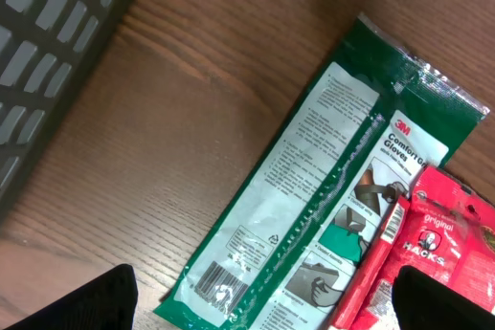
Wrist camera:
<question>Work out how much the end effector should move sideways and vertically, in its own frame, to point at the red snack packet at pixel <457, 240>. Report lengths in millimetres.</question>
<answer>Right 157 millimeters; down 86 millimeters.</answer>
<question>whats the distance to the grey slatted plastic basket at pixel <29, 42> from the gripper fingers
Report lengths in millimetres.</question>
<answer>170 millimeters.</answer>
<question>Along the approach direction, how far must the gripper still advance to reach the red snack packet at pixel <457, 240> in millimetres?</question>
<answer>128 millimeters.</answer>
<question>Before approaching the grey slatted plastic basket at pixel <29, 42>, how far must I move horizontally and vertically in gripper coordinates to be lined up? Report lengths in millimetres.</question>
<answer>Left 121 millimeters; up 63 millimeters.</answer>
